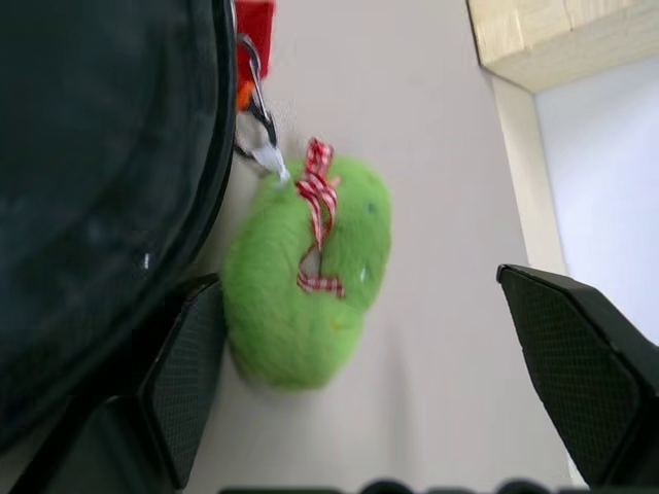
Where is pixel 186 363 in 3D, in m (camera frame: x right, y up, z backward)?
(-0.024, -0.021, -0.072)

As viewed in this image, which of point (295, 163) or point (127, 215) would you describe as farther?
point (295, 163)

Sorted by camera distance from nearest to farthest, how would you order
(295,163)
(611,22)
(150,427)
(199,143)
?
(150,427), (199,143), (295,163), (611,22)

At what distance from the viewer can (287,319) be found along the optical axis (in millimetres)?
94

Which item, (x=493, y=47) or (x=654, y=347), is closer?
(x=654, y=347)

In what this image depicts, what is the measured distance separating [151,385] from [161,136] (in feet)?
0.148

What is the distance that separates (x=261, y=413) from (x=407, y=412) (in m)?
0.079

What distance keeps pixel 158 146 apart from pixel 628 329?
0.292ft

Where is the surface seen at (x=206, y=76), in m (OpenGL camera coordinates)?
(-0.025, 0.036, -0.084)

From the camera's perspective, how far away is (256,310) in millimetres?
89

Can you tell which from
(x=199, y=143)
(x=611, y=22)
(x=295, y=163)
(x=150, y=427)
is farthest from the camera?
(x=611, y=22)

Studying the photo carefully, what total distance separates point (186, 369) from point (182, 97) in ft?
0.173

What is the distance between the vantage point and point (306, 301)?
10.1cm

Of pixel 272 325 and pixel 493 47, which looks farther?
pixel 493 47

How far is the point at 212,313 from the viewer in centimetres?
8.1

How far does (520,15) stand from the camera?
0.313 metres

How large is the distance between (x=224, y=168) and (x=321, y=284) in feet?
0.135

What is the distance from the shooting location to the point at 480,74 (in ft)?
1.136

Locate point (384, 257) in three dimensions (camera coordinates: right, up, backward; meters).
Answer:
(0.019, -0.004, -0.130)

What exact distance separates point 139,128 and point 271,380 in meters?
0.061

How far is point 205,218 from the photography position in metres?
0.083

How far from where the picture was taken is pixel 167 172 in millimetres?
77

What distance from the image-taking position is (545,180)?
20.34 inches
